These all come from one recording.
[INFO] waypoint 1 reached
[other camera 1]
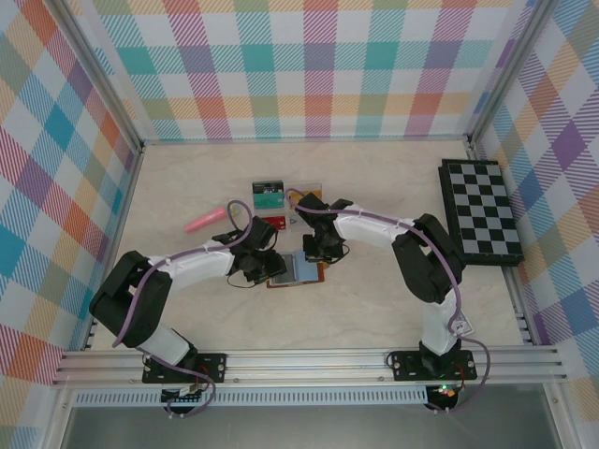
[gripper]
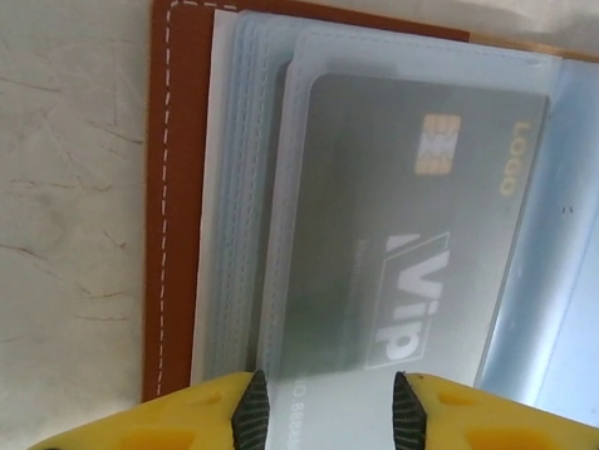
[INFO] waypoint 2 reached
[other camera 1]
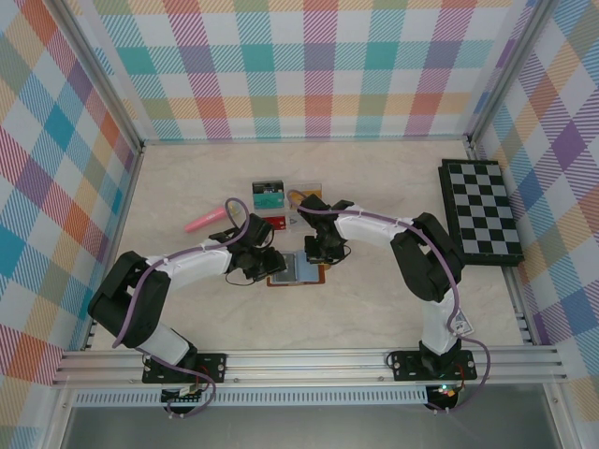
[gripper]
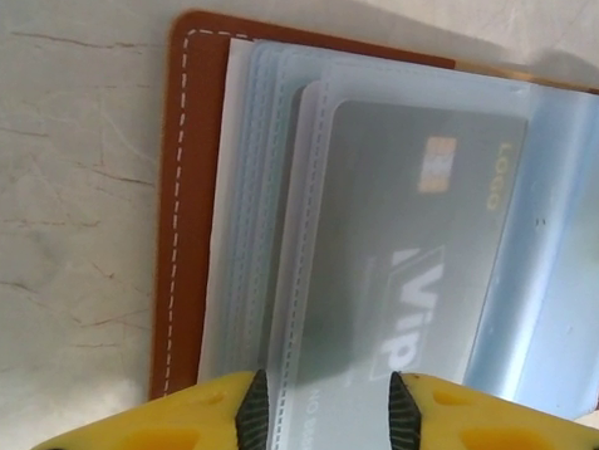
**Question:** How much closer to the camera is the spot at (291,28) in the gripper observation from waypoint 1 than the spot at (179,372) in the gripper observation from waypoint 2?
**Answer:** 2.4 centimetres

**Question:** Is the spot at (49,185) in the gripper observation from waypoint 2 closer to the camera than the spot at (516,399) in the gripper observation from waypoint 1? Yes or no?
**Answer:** Yes

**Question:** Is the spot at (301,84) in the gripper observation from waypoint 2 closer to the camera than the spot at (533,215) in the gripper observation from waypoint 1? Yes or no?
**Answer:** Yes

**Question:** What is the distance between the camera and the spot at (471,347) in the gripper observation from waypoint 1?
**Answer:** 11.5 centimetres

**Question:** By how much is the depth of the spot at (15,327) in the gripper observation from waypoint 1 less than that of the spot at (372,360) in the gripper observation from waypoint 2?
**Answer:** 2.0 centimetres

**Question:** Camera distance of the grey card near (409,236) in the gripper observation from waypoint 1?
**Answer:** 9.7 centimetres

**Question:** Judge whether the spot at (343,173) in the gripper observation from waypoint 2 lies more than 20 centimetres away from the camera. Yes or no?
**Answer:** No

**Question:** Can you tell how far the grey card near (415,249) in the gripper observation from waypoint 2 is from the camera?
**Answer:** 10.4 centimetres

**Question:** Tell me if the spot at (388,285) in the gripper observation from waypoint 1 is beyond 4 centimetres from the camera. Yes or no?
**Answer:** Yes

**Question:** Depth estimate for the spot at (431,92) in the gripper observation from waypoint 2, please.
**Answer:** 9.3 centimetres

